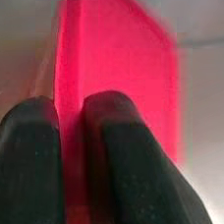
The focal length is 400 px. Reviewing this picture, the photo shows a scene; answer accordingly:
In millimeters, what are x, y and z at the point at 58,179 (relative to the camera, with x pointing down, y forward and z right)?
(11, 67, -9)

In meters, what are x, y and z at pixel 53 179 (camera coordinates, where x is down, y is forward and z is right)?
(0.011, 0.066, -0.010)

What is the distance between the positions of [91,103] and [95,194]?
24 mm

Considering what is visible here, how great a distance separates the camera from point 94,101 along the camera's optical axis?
0.093 meters

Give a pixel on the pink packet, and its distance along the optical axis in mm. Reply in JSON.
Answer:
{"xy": [123, 54], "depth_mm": 137}

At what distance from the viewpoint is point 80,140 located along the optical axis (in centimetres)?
8.9

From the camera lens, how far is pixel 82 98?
97 millimetres

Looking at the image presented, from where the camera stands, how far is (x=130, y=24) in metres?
0.151

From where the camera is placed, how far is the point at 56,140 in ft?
0.245

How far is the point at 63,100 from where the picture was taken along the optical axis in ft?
0.311

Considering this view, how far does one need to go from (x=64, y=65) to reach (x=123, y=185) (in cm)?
4.5

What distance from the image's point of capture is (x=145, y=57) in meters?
0.157

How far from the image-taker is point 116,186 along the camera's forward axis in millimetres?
66
